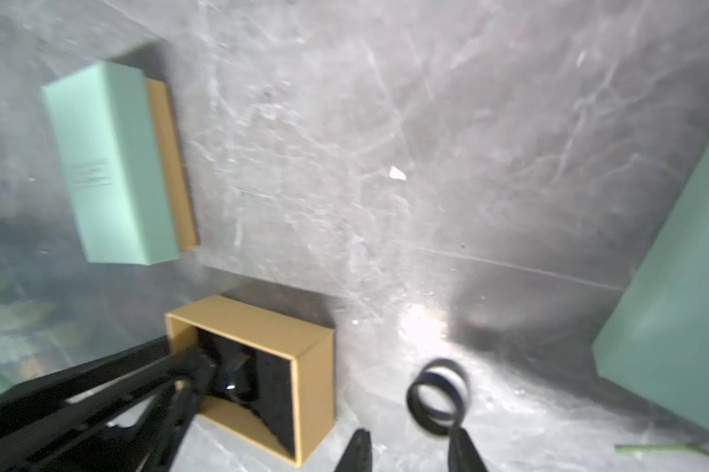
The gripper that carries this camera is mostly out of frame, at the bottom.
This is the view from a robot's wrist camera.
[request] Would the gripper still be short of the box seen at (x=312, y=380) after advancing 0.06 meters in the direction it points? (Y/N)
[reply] N
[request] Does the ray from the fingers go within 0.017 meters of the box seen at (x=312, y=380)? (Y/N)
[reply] N
